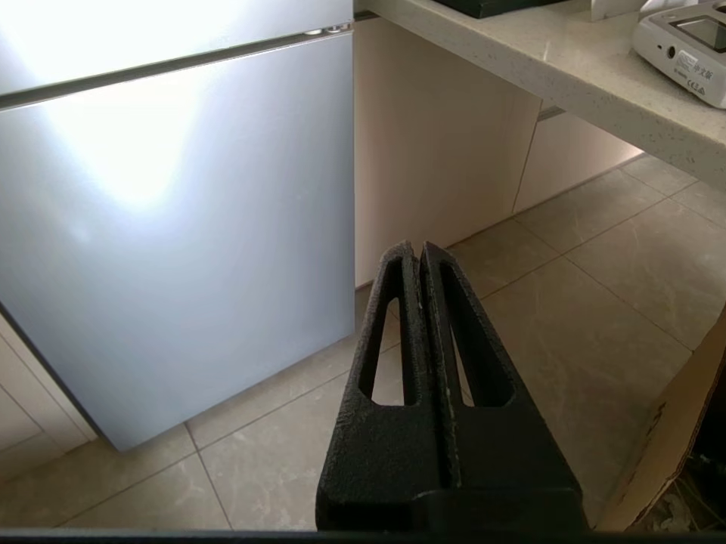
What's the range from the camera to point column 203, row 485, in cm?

103.3

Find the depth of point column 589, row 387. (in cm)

118.5

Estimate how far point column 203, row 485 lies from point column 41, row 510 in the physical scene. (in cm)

31.9

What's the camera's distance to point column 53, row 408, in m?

0.978

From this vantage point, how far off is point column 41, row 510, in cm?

100.1

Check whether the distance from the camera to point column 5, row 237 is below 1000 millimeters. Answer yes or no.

Yes.

